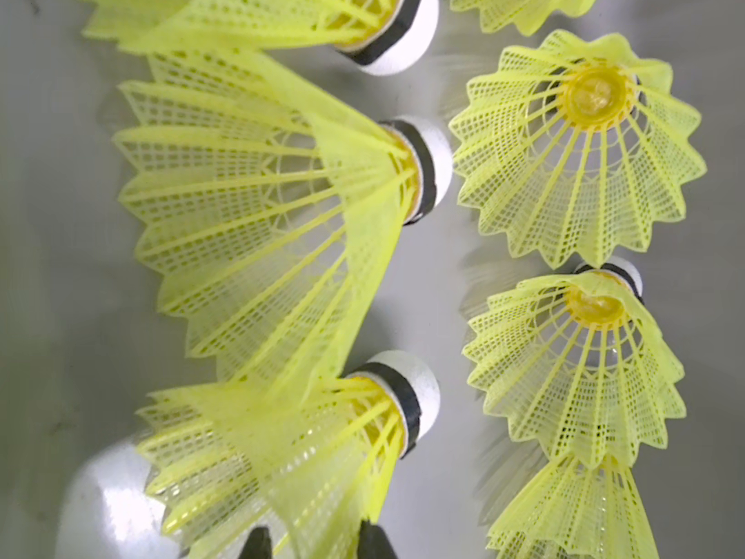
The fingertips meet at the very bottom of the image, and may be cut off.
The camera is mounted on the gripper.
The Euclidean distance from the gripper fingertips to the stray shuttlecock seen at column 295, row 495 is 15mm.
